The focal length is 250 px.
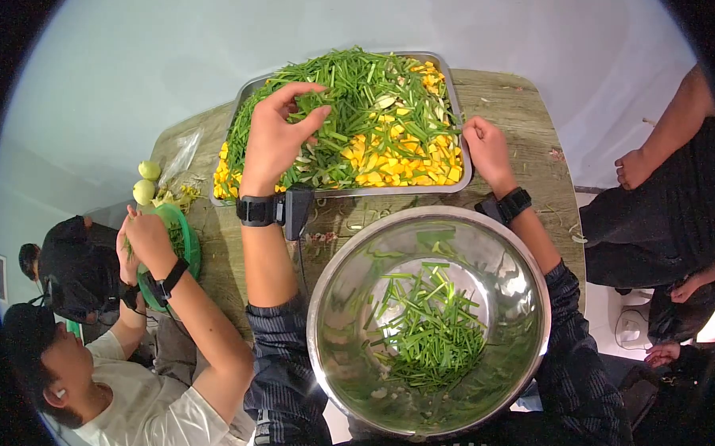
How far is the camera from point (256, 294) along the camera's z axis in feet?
0.962

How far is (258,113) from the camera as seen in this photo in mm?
245

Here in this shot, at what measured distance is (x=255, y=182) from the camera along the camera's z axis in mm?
256

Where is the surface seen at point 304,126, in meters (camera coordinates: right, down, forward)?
(-0.061, -0.113, 0.265)

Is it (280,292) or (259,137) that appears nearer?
(259,137)

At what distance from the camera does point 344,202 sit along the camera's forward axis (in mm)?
422

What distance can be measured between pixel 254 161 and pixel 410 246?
28.6 cm

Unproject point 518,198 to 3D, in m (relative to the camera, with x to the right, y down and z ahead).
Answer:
(0.241, -0.038, 0.309)

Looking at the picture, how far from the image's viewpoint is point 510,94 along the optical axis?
406 millimetres

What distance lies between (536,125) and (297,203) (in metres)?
0.492

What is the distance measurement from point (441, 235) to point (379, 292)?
162 millimetres

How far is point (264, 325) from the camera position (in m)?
0.290

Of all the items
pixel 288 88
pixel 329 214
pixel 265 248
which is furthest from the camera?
pixel 329 214

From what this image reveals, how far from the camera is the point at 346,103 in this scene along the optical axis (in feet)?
1.176

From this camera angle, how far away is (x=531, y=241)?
282mm

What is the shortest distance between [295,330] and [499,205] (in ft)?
1.129

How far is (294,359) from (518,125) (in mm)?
569

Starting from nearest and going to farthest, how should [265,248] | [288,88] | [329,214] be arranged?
[288,88], [265,248], [329,214]

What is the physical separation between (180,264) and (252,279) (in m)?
0.204

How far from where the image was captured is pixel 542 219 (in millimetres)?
346

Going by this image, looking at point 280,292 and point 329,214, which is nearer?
point 280,292

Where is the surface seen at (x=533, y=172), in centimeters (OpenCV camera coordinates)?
(32.9, -9.7, 36.4)
